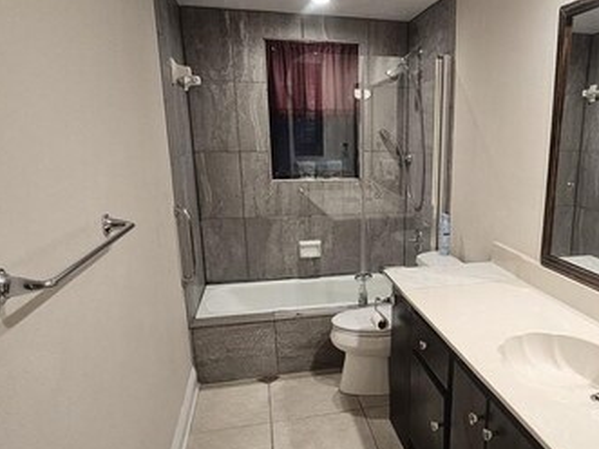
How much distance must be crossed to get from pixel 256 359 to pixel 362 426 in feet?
2.76

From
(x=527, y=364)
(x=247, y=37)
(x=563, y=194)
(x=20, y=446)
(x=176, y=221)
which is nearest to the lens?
(x=20, y=446)

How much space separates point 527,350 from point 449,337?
0.84 feet

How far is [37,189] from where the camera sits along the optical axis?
1086 mm

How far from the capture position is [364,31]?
343cm

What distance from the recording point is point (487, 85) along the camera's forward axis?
2218mm

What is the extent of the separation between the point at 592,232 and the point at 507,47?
940 millimetres

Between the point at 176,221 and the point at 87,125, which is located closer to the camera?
the point at 87,125

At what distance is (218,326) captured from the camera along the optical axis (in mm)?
2879

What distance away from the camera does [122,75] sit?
1.79 meters

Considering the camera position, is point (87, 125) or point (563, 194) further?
point (563, 194)

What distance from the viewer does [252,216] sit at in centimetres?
359

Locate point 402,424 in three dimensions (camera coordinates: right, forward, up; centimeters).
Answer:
(47, 209, -91)

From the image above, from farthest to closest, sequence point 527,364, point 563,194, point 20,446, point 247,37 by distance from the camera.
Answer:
point 247,37 > point 563,194 > point 527,364 > point 20,446

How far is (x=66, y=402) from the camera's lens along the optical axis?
1126 mm

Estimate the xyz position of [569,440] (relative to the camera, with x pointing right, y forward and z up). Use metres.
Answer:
(0.56, 0.89, -0.45)

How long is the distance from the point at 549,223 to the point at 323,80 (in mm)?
2136

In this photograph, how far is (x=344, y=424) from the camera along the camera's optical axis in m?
2.37

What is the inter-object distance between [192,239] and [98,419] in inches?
76.1

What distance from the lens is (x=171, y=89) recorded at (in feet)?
9.13

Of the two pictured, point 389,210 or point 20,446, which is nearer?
point 20,446

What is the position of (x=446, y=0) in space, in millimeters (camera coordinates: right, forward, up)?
(831, 2688, 1239)

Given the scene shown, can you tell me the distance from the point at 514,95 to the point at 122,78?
1.49 meters
